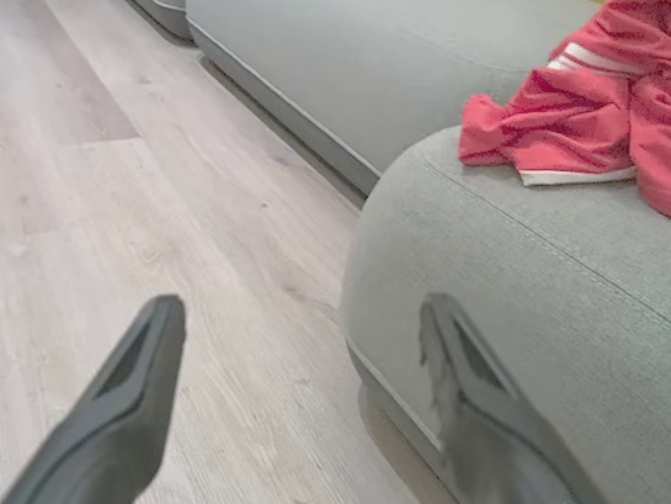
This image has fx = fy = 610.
The clothing at 666,86 or the spot at pixel 241,174, farther from camera?

the spot at pixel 241,174

Relative to the spot at pixel 619,163, how far back does the spot at pixel 120,179 sit in meters? No need to be exact.

0.64 m

please estimate depth for the spot at pixel 160,74
I need it in meters. No need to be exact.

1.58 m

